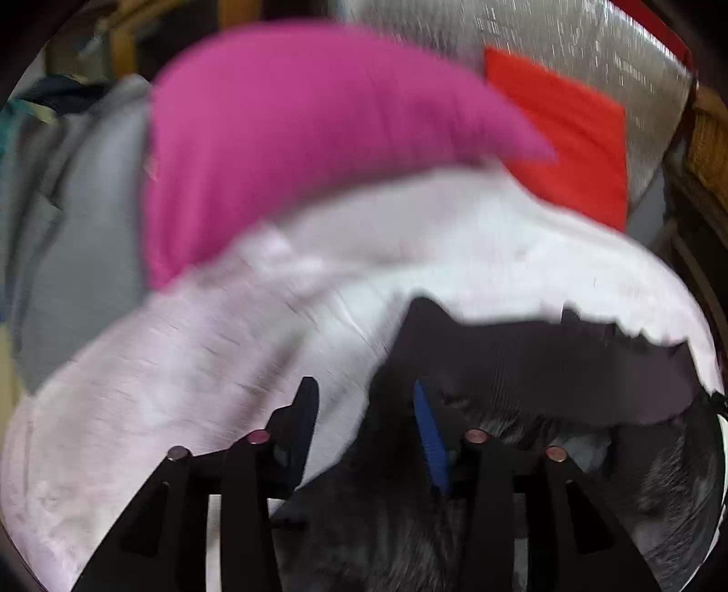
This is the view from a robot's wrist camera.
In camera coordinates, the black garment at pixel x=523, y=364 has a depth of 176 millimeters.
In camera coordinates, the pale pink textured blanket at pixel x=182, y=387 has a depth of 179 millimeters.
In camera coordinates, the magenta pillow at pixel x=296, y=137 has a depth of 124 millimeters.
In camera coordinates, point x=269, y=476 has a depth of 65 millimeters.
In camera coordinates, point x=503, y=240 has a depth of 271 millimeters.
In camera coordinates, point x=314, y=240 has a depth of 248 millimeters.
